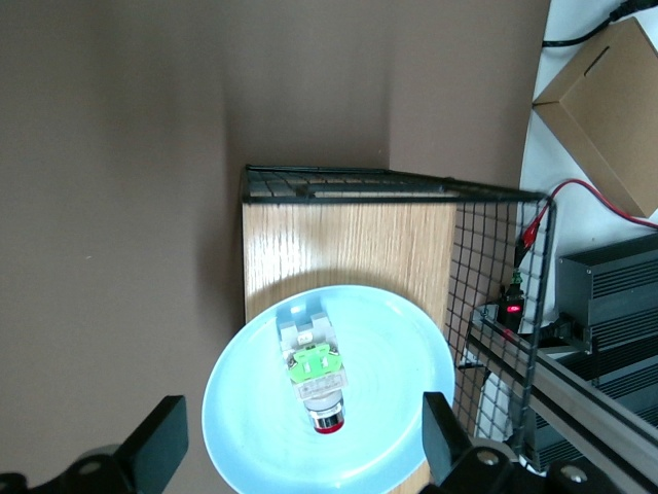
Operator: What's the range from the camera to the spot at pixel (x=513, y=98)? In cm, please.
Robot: Approximately 44.9 centimetres.
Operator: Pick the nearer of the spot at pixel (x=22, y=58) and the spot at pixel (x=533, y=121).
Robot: The spot at pixel (x=22, y=58).
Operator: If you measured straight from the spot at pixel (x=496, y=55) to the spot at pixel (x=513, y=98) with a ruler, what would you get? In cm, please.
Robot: Just about 5.2 centimetres.
